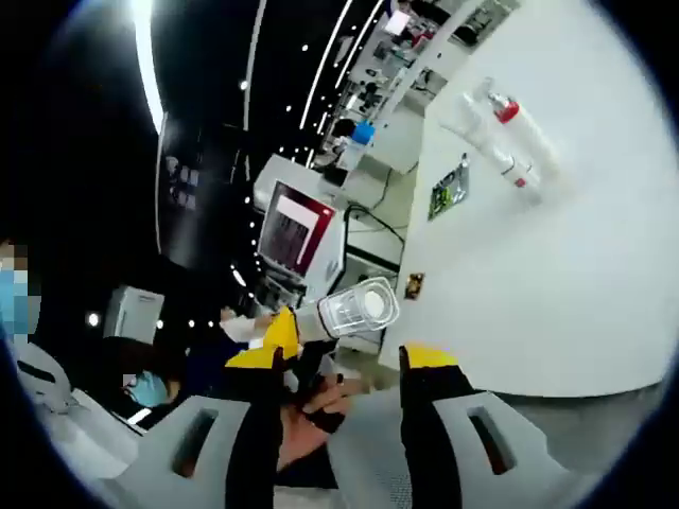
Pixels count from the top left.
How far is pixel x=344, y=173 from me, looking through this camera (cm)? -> approximately 373.0 centimetres
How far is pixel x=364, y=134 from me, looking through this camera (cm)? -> approximately 284.3 centimetres
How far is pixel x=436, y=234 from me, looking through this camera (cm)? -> approximately 48.3 centimetres
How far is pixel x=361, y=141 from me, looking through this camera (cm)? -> approximately 293.7 centimetres
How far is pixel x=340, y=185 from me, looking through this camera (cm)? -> approximately 388.1 centimetres
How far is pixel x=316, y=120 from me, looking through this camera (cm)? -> approximately 522.5 centimetres
